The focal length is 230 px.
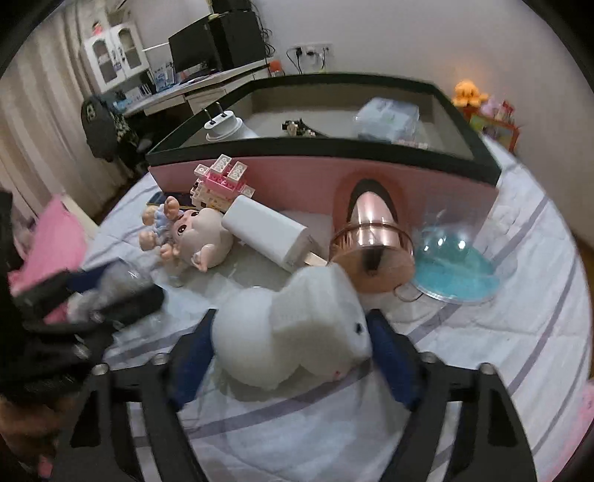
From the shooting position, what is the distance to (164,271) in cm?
15.2

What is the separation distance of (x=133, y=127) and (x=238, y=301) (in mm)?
1950

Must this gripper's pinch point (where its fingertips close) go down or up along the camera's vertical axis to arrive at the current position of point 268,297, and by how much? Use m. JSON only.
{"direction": "up", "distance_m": 0.019}

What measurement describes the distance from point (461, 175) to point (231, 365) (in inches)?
5.93

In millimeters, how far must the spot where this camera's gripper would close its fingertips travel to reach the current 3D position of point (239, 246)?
61

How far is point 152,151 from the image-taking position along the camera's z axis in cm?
17.4

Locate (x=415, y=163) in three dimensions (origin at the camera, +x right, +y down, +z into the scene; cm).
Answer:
(6.8, -5.0, 10.6)

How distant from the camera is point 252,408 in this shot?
91 mm

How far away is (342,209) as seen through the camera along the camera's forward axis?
120 mm

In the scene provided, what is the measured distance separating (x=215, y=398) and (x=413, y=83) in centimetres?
38.7

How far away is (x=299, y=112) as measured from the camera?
0.931ft

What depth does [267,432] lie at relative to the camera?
0.084m

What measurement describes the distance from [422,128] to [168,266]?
12.08 inches

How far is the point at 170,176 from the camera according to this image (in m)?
0.178

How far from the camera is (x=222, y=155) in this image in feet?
0.445

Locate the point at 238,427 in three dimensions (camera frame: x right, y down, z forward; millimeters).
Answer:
(-27, 84, 86)

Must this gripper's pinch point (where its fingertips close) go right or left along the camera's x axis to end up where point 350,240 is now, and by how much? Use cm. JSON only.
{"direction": "right", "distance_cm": 2.5}

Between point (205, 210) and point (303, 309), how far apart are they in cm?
9.5

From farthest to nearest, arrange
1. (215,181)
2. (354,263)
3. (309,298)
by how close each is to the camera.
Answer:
(215,181), (354,263), (309,298)

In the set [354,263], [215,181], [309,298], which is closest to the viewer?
[309,298]

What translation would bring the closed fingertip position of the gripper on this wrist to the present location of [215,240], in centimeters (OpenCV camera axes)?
(-4.7, -4.5, 0.2)

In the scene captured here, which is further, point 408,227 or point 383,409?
point 408,227

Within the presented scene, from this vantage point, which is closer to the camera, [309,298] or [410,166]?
[309,298]

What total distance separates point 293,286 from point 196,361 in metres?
0.050

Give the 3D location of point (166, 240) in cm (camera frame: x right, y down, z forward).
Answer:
(-8.9, -1.0, 14.4)

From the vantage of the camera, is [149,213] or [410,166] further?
[149,213]

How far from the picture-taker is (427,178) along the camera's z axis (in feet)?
0.357
